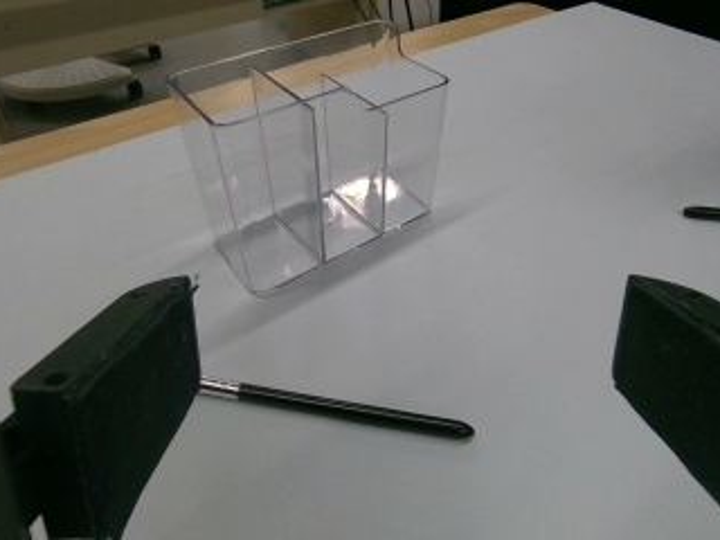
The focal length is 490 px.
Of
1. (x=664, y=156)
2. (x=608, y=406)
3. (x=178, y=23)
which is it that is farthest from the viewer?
(x=178, y=23)

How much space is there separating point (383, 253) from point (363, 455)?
0.12 m

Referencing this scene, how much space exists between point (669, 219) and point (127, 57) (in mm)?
2194

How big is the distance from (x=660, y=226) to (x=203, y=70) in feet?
0.91

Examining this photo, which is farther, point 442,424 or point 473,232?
point 473,232

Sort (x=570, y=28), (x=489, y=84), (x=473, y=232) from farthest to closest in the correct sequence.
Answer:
(x=570, y=28) → (x=489, y=84) → (x=473, y=232)

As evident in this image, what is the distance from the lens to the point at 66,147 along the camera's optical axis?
40.5 centimetres

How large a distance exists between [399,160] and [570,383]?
0.14m

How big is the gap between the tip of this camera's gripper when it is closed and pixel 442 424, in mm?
110

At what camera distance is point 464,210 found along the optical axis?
312 mm

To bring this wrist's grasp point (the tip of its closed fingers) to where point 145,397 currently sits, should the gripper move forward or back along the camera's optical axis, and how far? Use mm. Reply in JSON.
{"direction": "back", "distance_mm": 39}

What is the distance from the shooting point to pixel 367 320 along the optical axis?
24.9cm

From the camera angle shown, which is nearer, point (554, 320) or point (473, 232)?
point (554, 320)

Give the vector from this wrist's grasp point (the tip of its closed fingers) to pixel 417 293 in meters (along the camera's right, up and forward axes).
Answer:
(0.022, -0.005, 0.149)

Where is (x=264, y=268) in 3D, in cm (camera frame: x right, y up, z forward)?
(-4.9, 0.1, 25.1)

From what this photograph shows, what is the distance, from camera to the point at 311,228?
9.91 inches

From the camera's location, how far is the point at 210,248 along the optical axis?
28.8cm

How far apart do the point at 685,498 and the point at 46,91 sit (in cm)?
191.2

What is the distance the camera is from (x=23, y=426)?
0.06 meters

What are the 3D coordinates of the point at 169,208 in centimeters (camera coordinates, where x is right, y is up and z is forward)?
(-12.4, 4.0, 31.6)

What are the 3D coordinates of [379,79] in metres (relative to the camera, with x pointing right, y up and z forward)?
(0.011, 0.111, 0.286)

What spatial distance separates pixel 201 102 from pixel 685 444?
9.02 inches

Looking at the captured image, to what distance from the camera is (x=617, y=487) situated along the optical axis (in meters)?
0.19

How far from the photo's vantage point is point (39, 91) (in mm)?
1563

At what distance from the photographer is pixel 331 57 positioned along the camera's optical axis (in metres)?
0.27

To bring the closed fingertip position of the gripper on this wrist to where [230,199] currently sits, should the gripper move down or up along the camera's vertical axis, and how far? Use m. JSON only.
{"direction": "up", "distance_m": 0.039}

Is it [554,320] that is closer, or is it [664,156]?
[554,320]
